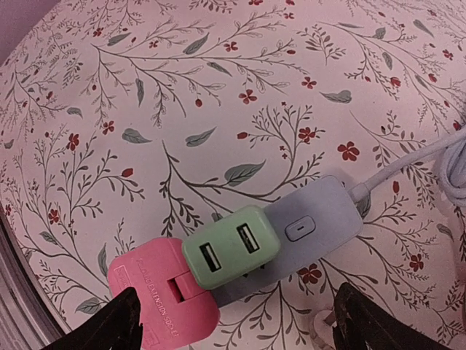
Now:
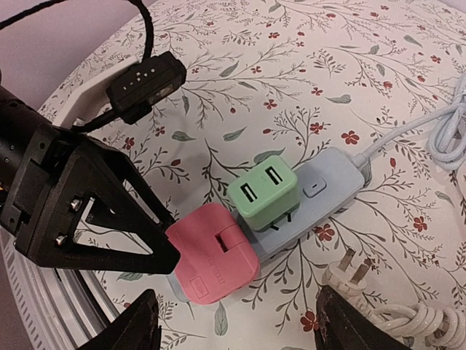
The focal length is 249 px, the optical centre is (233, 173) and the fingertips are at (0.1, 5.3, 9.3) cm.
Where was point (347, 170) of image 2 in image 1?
[343, 210]
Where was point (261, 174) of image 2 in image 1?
[230, 233]
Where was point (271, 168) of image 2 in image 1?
[246, 225]
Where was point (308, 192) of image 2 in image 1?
[291, 236]
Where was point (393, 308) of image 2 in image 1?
out of view
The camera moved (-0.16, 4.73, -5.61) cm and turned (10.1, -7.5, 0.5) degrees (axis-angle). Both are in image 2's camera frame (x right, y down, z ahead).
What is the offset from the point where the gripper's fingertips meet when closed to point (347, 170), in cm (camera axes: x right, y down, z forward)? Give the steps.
In image 1: (343, 210)
Lens distortion: small
Corrected for the turn = (343, 210) rotated by (-10.1, 7.5, -0.5) degrees = (391, 260)
Shift in y = 260 - 170 = 90 px
Pixels from centre = 260 - 173 = 87 px
Depth = (focal length * move down - pixels from centre * move ahead) / shift = (249 * 4.73 - 87 * (-5.61)) / 90 = (1177.77 - (-488.07)) / 90 = 1665.84 / 90 = 18.5 cm
Right of the camera ~ 9.2 cm
Down from the camera ~ -0.2 cm
From the fingertips = (right, down, depth) - fingertips = (9.2, -0.2, 18.5) - (0.1, 5.3, 9.3) = (9.1, -5.5, 9.2) cm
Between the fingers? no
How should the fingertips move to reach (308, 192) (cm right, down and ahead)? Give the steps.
In image 1: (291, 236)
Lens distortion: small
Corrected for the turn = (291, 236) rotated by (-10.1, 7.5, -0.5) degrees = (333, 289)
Shift in y = 289 - 192 = 97 px
Pixels from centre = 289 - 173 = 116 px
Depth = (focal length * move down - pixels from centre * move ahead) / shift = (249 * 4.73 - 116 * (-5.61)) / 97 = (1177.77 - (-650.76)) / 97 = 1828.53 / 97 = 18.9 cm
Right of the camera = (x - centre x) * depth / focal length = (308 - 233) * 18.9 / 249 = 5.7 cm
Down from the camera = (y - centre y) * depth / focal length = (192 - 173) * 18.9 / 249 = 1.4 cm
From the fingertips = (right, down, depth) - fingertips = (5.7, 1.4, 18.9) - (0.1, 5.3, 9.3) = (5.6, -3.9, 9.6) cm
Between the fingers? no
